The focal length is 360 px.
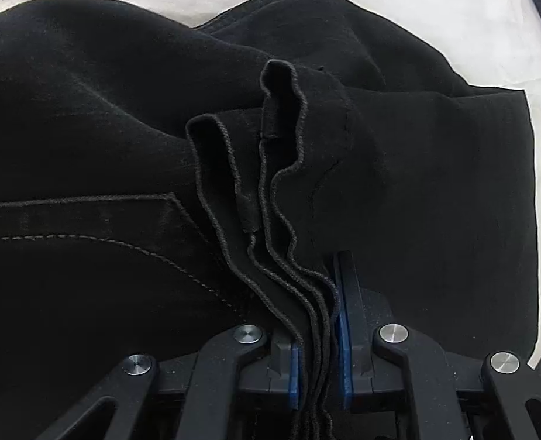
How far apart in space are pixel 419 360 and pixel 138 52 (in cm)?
13.0

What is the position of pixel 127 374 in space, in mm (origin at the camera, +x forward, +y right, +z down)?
(71, -32, 34)

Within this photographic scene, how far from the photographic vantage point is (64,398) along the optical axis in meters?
0.094

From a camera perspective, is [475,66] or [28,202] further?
[475,66]

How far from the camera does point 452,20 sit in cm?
27.8

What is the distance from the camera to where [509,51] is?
0.371m

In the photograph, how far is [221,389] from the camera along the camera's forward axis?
6.6cm

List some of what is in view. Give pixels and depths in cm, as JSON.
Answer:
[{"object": "black pants", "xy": [67, 121], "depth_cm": 9.4}]

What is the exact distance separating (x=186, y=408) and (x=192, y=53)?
4.68 inches

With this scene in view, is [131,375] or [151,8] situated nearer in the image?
[131,375]

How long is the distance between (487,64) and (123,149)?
366 millimetres

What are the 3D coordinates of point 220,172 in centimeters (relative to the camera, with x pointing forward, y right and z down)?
(11.2, -1.6, -1.4)

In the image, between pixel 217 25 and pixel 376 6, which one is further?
pixel 376 6

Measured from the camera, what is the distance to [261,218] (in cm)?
10.4

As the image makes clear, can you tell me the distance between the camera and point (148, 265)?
108mm

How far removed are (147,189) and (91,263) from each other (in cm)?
2.9

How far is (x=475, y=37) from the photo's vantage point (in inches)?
12.00

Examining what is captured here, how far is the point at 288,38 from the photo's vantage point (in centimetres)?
15.9
